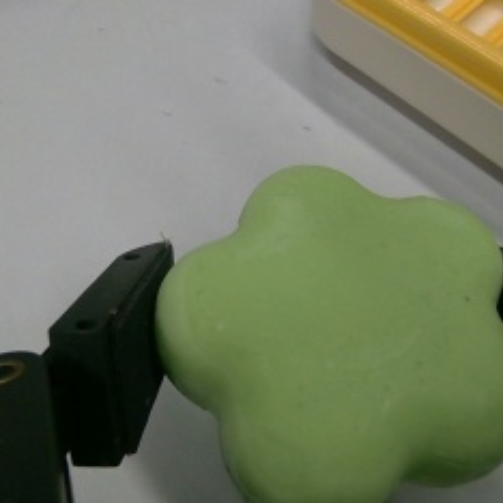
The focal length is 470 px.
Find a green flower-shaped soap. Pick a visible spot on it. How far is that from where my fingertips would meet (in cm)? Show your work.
Where the fingertips would meet: at (322, 285), depth ≈ 11.2 cm
Green flower-shaped soap: at (338, 342), depth ≈ 6.9 cm
Ahead = object depth - fingertip depth = 6.9 - 11.2 = -4.3 cm
Right of the fingertips ≈ -0.1 cm
Down from the fingertips ≈ 0.6 cm
Total distance = sqrt(ahead^2 + right^2 + down^2) = sqrt((-4.3)^2 + (-0.1)^2 + 0.6^2) = 4.3 cm
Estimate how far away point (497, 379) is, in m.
0.07
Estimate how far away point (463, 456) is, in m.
0.07
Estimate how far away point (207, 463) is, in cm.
11.3
